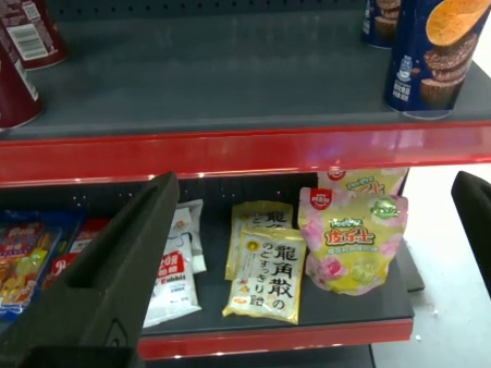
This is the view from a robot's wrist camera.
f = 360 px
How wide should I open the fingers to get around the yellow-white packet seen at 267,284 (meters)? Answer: 0.123 meters
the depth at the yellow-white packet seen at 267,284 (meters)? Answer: 0.669 meters
